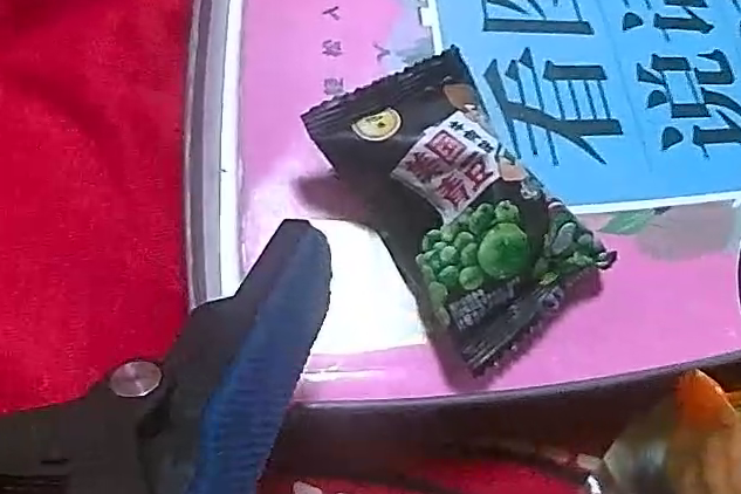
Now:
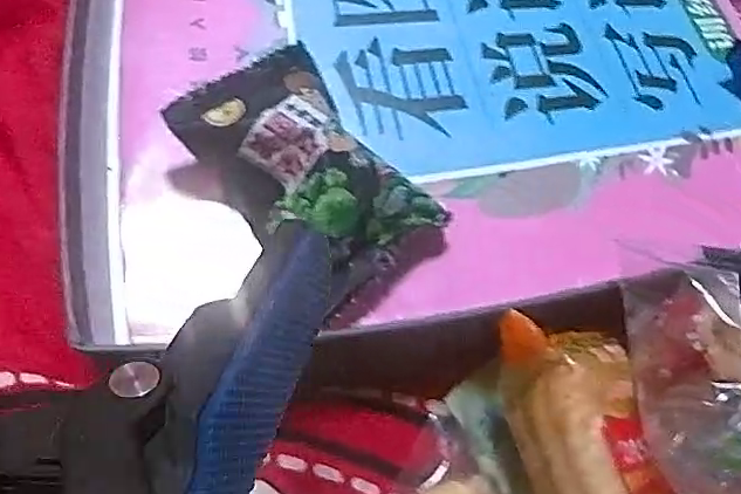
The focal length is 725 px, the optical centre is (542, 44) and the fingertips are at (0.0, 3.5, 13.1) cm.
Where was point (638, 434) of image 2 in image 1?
out of view
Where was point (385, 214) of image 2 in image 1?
[553, 253]
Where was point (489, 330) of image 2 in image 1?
[666, 389]
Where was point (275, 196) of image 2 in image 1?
[430, 224]
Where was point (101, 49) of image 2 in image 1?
[222, 31]
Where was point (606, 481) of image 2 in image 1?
out of view
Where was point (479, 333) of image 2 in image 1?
[652, 391]
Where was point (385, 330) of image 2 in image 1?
[565, 388]
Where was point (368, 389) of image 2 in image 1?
[523, 445]
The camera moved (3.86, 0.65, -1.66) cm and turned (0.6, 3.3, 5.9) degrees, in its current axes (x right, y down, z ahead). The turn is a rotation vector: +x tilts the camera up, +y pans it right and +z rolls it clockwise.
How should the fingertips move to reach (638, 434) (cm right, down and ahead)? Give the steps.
Match in image 1: out of view, so can't triangulate
Depth by eye ~ 14.4 cm
Right of the camera ~ 2.1 cm
Down from the camera ~ 8.7 cm
From the fingertips = (right, down, depth) - fingertips = (2.1, 8.7, 14.4) - (0.0, 3.5, 13.1) = (2.1, 5.2, 1.3) cm
Is that point where the fingertips would close? no
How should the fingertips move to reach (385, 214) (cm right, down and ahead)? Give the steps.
Match in image 1: (553, 253)
Lens distortion: small
With the camera's turn undone = (553, 253) rotated by (-0.6, -3.3, -5.9) degrees = (533, 261)
Shift in x = 533 - 385 = 148 px
Pixels from centre = 533 - 542 = -9 px
Depth = (focal length * move right - pixels from centre * move ahead) / shift = (725 * 3.86 - (-9) * (-1.66)) / 148 = (2798.5 - 14.94) / 148 = 2783.56 / 148 = 18.8 cm
Right of the camera ~ -4.2 cm
Down from the camera ~ 4.6 cm
From the fingertips = (right, down, depth) - fingertips = (-4.2, 4.6, 18.8) - (0.0, 3.5, 13.1) = (-4.2, 1.1, 5.7) cm
Is that point where the fingertips would close? no
